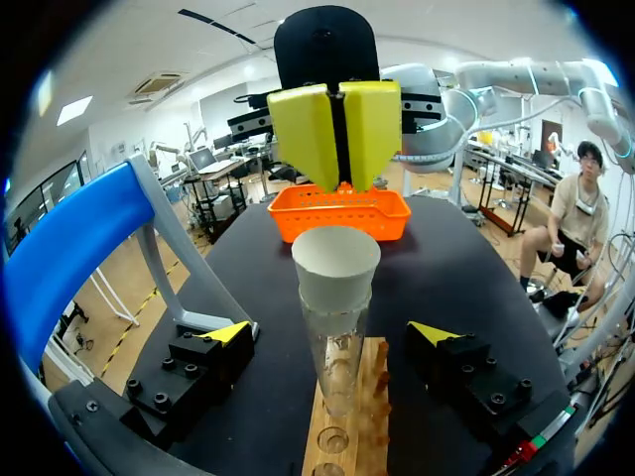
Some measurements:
Operator: How far is the spot at (460, 330) from me, looking through this camera?
a. 18in b. 10in
Robot: b.
Operator: what depth is the spot at (203, 117) at
a. 26in b. 48in c. 172in d. 91in
Robot: c.
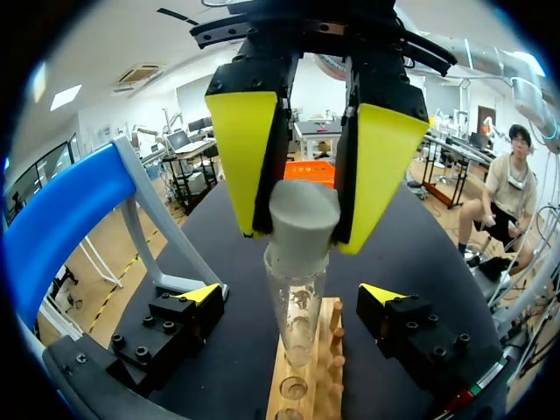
Operator: How far is the spot at (173, 110) from me, looking through this camera?
a. 172in b. 303in
Robot: a.
Operator: what depth is the spot at (311, 84) at
a. 106in b. 73in c. 223in d. 154in
Robot: d.
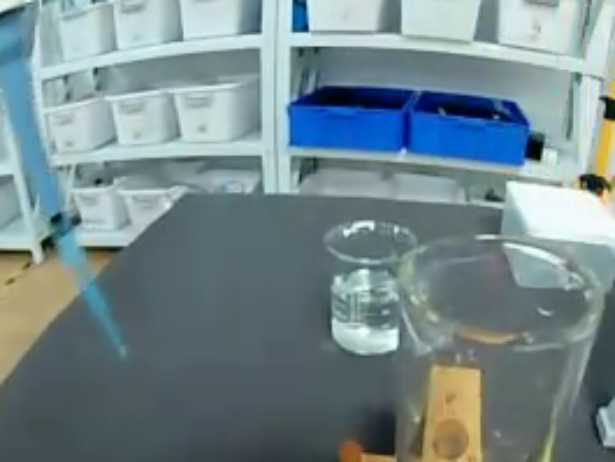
Operator: How far is the spot at (500, 56) from me, looking through this camera?
a. 98in b. 59in
Robot: b.
Operator: what depth is the spot at (490, 84) at
a. 167in b. 81in c. 39in
Robot: b.
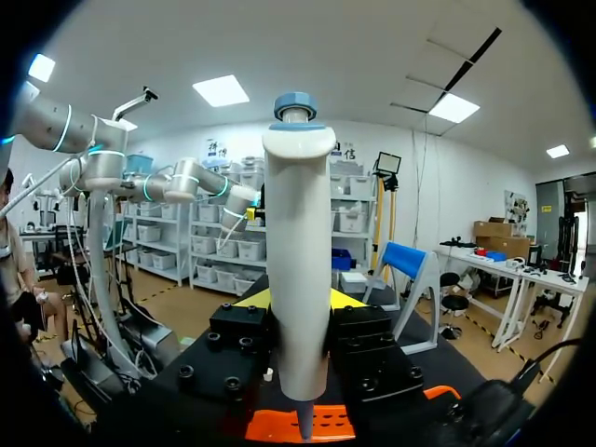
Operator: How far is the spot at (185, 281) from me, looking through this camera?
a. 60in b. 100in c. 166in
Robot: b.
Operator: what depth is the spot at (348, 122) at
a. 107in b. 484in c. 293in d. 177in
Robot: a.
